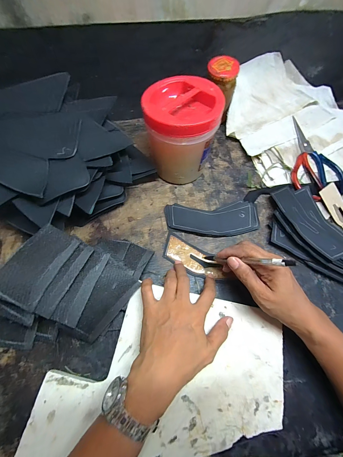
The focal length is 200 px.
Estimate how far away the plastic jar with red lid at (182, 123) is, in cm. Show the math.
Edges: (182, 75), (182, 185)
Real size ≈ 19.5 cm
Size in the image = 185 - 75 = 110 px
Distance from the camera = focal length · real size / size in the image = 200 · 19.5 / 110 = 35.5 cm
